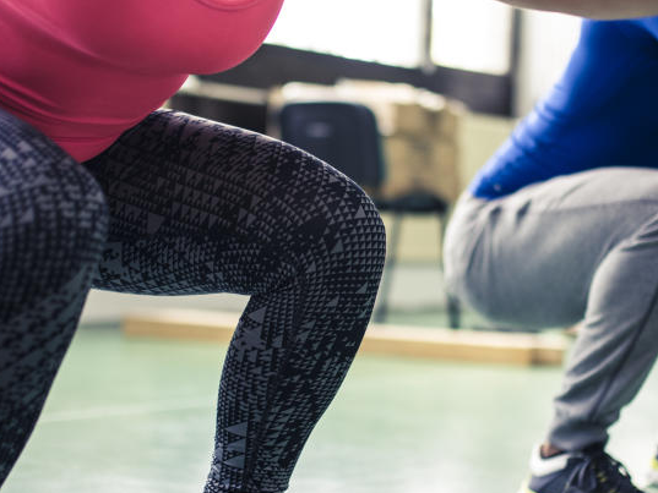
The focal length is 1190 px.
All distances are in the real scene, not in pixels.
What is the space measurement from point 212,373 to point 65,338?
232 cm

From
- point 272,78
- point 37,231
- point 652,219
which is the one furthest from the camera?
point 272,78

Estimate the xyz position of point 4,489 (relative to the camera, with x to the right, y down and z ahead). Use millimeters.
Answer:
(-491, 369, 1808)

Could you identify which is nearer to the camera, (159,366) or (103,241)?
(103,241)

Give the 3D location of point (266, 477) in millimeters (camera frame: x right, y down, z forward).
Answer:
(-65, 243, 1241)

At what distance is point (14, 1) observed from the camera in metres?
0.98

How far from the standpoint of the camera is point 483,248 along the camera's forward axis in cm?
190

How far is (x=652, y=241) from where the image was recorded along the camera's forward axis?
1654 mm

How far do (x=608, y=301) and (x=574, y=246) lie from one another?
0.11 metres

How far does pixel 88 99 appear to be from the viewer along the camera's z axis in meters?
1.08

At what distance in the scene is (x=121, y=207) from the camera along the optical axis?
3.88 feet

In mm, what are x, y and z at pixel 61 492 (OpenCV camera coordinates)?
(-407, 376, 1818)

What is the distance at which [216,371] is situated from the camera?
3339 mm

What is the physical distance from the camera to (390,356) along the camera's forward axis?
3777 mm

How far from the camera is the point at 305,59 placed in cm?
564

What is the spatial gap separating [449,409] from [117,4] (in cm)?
193

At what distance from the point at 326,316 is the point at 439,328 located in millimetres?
3679

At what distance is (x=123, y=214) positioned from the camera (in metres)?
1.18

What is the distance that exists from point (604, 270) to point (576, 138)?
239 mm

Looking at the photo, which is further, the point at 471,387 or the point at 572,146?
the point at 471,387

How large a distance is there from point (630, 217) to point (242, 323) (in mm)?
719

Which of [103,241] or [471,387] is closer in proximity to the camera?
[103,241]

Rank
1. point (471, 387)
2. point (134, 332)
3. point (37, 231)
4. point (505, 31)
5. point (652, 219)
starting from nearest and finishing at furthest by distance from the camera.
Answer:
point (37, 231) → point (652, 219) → point (471, 387) → point (134, 332) → point (505, 31)
